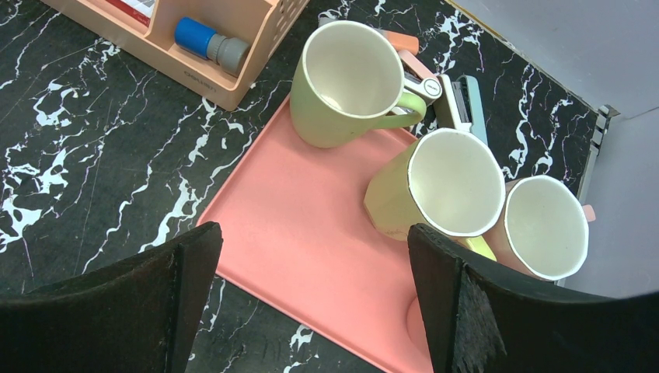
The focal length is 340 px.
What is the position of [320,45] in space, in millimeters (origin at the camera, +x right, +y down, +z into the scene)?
(-8, -114, 265)

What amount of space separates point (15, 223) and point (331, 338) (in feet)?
0.879

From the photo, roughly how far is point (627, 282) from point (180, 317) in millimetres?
466

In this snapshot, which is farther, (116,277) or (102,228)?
(102,228)

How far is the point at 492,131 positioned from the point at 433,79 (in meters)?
0.109

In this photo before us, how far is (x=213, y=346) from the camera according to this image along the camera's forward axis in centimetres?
27.9

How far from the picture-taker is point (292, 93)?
0.282 m

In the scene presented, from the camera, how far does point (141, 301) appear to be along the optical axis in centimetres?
8.5

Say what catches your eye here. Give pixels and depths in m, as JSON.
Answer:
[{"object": "pink tray", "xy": [311, 225], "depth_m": 0.321}]

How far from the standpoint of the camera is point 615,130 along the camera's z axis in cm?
49.8

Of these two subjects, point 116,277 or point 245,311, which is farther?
point 245,311

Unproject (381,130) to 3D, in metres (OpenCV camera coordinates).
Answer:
(0.056, -0.064, 0.365)

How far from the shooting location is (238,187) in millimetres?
309

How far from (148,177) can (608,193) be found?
0.558 meters

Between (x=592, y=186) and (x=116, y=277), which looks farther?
(x=592, y=186)

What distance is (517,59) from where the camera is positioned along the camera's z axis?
455mm

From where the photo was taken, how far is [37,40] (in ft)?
0.951

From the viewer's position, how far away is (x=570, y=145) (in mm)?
448
